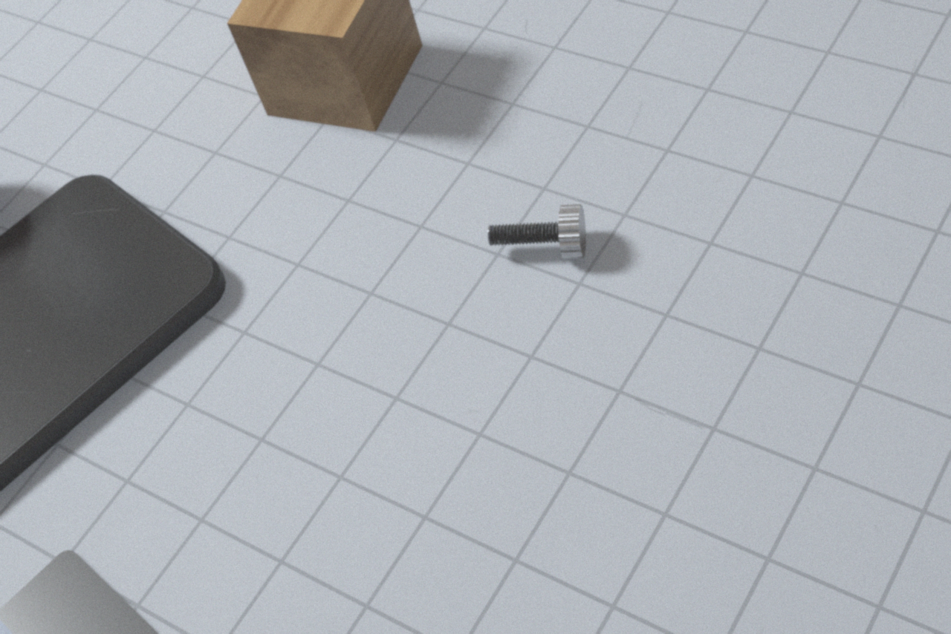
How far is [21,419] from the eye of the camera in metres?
0.360

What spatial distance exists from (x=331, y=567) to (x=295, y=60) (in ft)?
0.504

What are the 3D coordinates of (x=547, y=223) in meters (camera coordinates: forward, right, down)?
(0.364, 0.019, -0.025)

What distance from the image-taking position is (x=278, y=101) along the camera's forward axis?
416 mm

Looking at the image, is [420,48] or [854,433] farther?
[420,48]

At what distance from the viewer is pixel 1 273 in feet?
1.291

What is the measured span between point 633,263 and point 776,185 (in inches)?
1.79

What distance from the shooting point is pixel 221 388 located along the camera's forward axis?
36.4cm

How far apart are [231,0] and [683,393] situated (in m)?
0.224

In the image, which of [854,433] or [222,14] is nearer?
[854,433]

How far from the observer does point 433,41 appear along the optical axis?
0.430 metres

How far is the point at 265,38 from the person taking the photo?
1.291ft

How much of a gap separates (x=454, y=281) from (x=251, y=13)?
101 millimetres

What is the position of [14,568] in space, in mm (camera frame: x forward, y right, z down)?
(342, -116, 63)

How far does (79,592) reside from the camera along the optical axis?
0.333 metres

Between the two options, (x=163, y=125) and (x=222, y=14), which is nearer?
(x=163, y=125)

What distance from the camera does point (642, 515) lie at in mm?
318
